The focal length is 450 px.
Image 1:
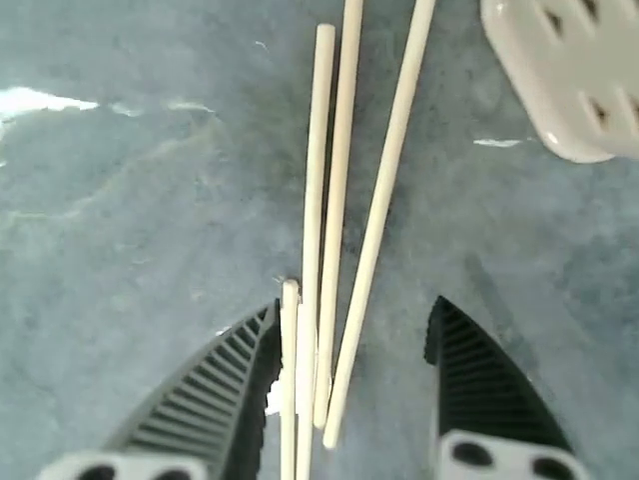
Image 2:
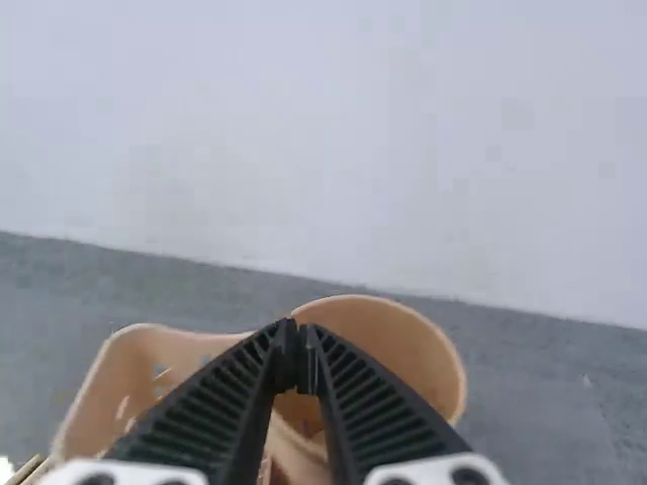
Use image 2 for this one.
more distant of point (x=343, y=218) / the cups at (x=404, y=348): Point (x=343, y=218).
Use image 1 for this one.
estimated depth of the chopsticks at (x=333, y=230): 16.0 centimeters.
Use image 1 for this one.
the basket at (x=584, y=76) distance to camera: 11.8 centimeters.
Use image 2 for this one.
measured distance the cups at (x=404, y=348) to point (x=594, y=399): 28.1 centimeters.
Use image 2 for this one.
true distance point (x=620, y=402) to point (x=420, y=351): 29.7 centimeters.
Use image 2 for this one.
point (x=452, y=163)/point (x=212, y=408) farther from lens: Point (x=452, y=163).
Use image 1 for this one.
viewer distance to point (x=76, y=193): 16.3 centimeters.
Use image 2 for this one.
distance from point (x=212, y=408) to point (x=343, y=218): 38.2 centimeters.
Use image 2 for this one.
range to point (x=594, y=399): 38.8 centimeters.
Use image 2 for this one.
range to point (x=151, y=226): 50.2 centimeters.
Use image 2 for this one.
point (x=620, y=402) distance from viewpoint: 38.9 centimeters.
